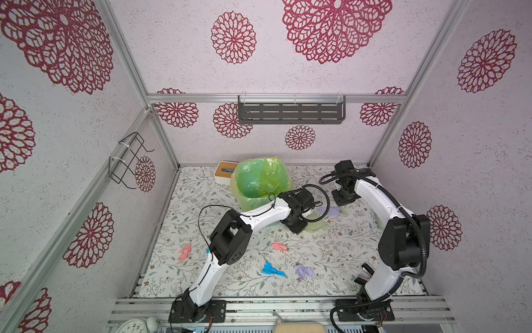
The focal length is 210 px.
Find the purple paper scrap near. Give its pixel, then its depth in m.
(302, 271), 0.837 m
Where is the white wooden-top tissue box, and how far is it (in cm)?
(223, 171), 113.3 cm
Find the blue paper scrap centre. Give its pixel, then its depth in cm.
(268, 268), 85.9 cm
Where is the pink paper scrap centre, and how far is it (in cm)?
(277, 245), 90.6 cm
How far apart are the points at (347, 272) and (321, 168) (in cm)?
58.7
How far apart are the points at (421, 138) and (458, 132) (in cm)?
17.6
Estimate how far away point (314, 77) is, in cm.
89.2
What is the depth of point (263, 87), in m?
0.923
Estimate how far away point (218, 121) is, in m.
1.058
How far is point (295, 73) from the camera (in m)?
0.877
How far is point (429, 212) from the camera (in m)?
0.858
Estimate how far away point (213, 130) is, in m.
1.095
